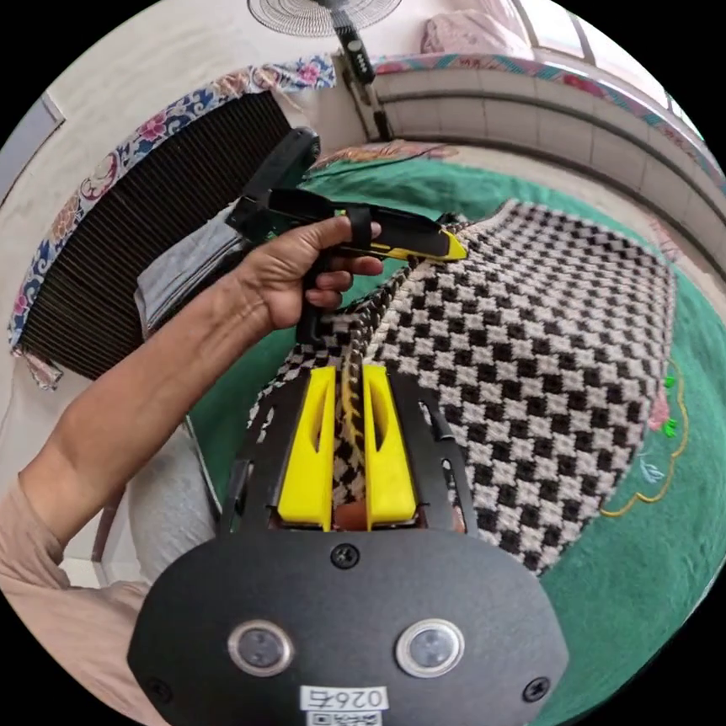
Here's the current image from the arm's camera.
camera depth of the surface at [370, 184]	25.9 inches
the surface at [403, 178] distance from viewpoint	25.2 inches
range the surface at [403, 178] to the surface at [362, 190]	5.5 inches
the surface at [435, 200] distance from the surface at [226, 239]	25.9 inches
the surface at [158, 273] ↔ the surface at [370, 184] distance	31.4 inches
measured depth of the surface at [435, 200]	21.4 inches
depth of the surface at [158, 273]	24.9 inches
